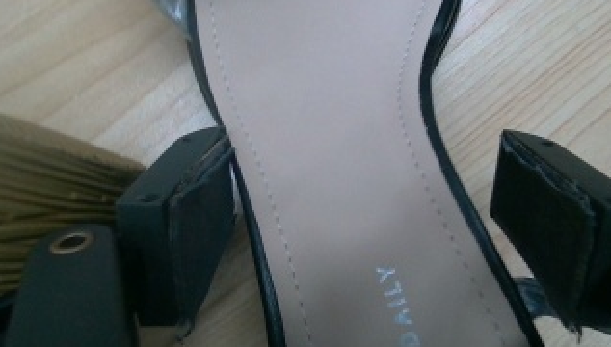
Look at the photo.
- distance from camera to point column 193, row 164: 84mm
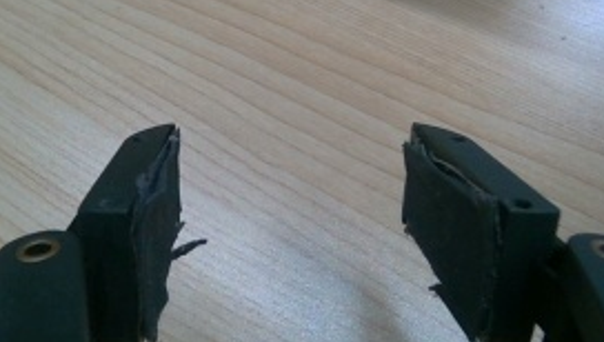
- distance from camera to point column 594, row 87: 175mm
